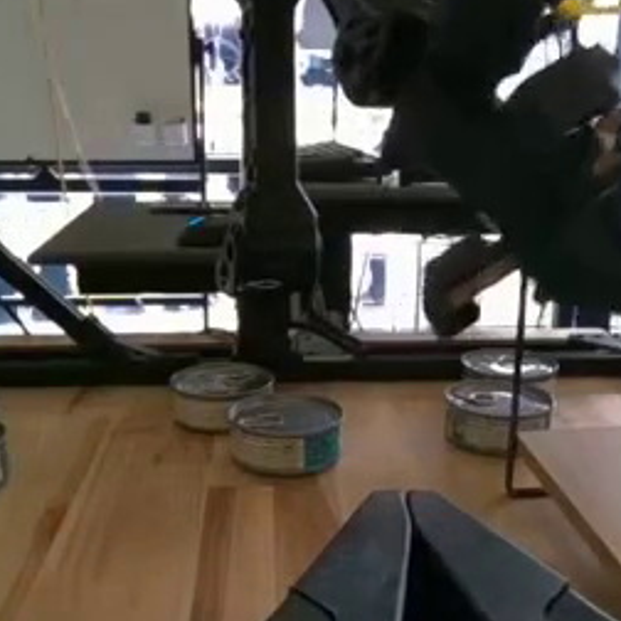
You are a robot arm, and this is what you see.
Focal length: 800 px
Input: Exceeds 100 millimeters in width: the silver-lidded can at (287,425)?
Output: no
